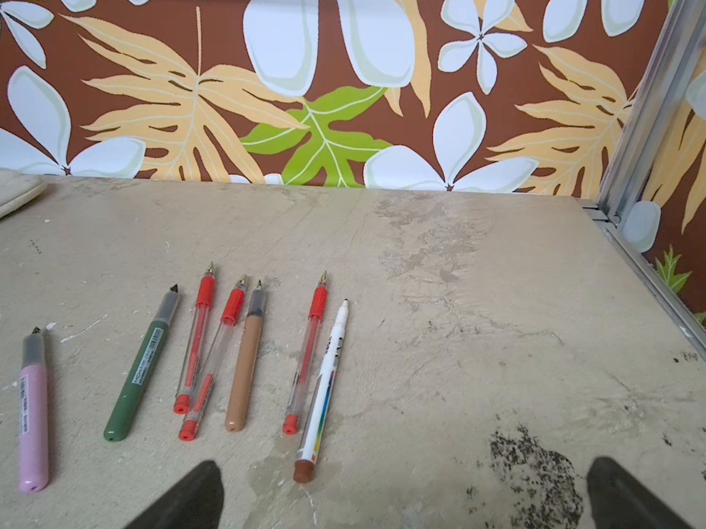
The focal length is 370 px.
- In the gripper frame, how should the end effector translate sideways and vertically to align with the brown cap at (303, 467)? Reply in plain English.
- The gripper should go 5.2cm left and 8.2cm down.
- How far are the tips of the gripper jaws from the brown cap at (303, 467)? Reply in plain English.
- roughly 11.7cm
